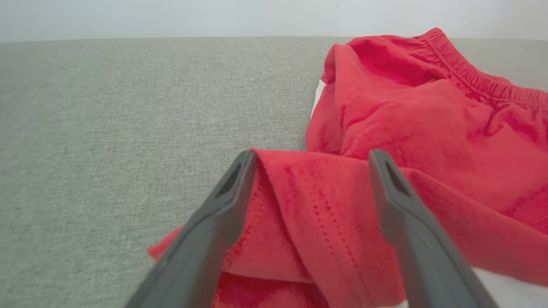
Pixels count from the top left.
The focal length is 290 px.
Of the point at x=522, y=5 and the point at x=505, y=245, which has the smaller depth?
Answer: In the comparison between the point at x=522, y=5 and the point at x=505, y=245, the closer to the camera is the point at x=505, y=245.
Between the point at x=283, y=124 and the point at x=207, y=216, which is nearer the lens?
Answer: Between the point at x=207, y=216 and the point at x=283, y=124, the one closer to the camera is the point at x=207, y=216.
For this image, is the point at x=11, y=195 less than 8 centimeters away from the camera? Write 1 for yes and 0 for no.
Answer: 0
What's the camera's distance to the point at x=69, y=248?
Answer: The image puts the point at x=69, y=248 at a depth of 14.8 centimeters.
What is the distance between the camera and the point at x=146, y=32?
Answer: Relative to the camera, the point at x=146, y=32 sits at a depth of 48.8 centimeters.
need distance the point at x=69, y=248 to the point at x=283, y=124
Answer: The point at x=69, y=248 and the point at x=283, y=124 are 14.7 centimeters apart.
